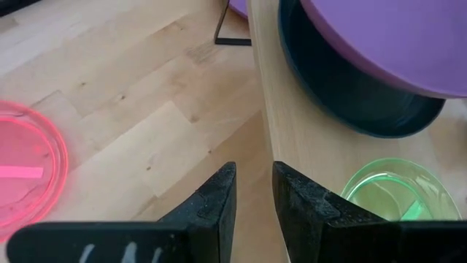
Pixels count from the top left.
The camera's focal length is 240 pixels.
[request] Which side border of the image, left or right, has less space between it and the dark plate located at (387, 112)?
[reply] Right.
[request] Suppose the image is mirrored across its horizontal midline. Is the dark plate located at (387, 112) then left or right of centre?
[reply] Right.
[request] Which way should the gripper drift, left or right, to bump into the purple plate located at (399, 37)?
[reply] Right.
